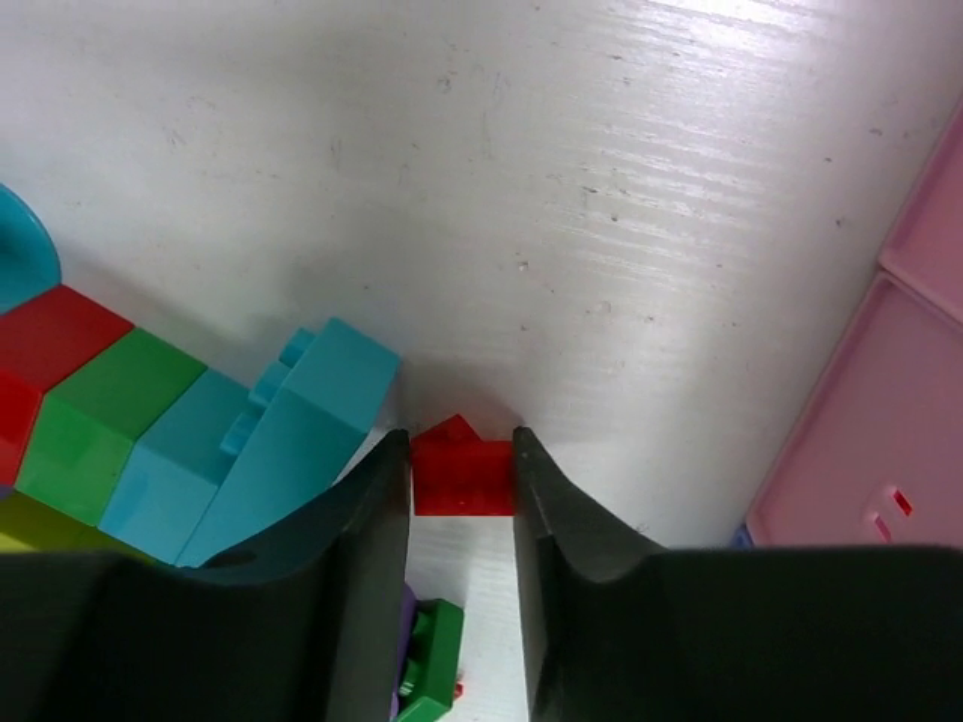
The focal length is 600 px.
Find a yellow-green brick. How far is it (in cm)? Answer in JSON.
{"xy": [92, 420], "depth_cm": 11.8}
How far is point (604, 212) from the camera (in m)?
0.121
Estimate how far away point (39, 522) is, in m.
0.143
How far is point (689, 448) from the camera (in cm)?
14.8
